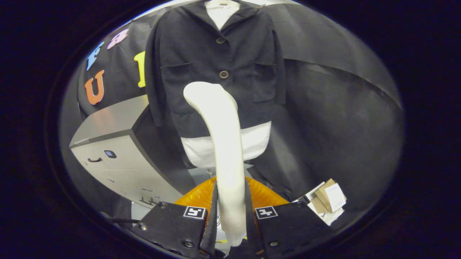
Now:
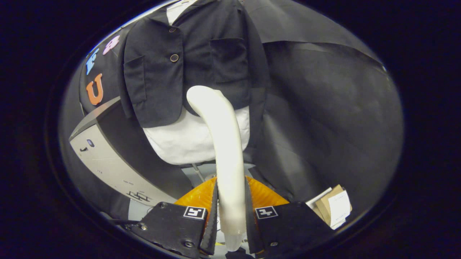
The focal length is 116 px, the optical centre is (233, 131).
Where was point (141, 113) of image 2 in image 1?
[183, 124]
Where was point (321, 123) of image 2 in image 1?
[316, 130]
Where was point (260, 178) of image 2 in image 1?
[258, 176]
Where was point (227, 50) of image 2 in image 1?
[265, 75]
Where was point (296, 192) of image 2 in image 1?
[293, 187]
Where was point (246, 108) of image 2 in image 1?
[269, 122]
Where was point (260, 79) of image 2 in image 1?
[278, 98]
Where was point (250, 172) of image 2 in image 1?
[248, 172]
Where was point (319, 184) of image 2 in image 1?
[313, 180]
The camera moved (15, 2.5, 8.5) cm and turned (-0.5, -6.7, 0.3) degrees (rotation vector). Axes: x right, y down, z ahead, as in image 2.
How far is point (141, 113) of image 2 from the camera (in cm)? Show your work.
Match in image 1: (183, 124)
Lens distortion: too large to triangulate
Depth: about 23.9 cm
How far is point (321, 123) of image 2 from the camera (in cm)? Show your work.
Match in image 1: (316, 130)
Lens distortion: too large to triangulate
Depth: about 40.2 cm
